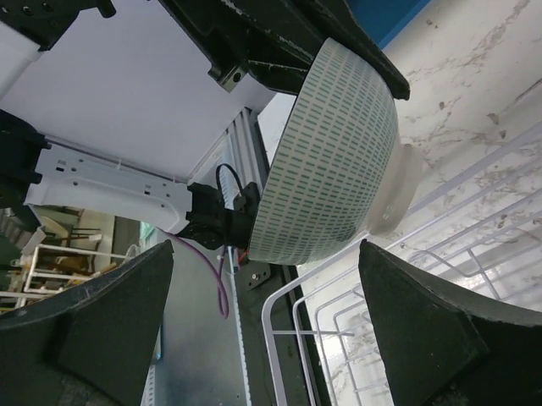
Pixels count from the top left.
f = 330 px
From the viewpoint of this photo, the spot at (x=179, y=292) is 30 inches away.
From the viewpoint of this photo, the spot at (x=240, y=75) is 8 inches away.
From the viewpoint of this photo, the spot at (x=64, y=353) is 3 inches away.
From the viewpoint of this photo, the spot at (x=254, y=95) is 29 inches away.
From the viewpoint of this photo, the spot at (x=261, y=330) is 20 inches away.
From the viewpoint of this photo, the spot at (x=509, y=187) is 12 inches away.
